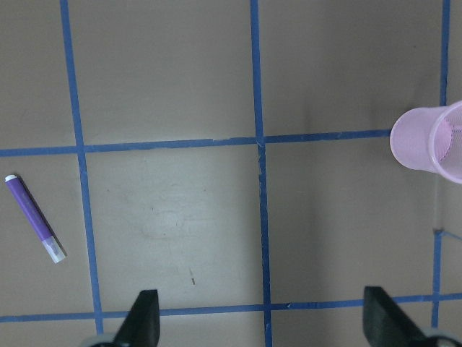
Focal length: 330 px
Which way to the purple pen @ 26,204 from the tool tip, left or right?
left
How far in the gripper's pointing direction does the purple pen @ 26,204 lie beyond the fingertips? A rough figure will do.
285 mm
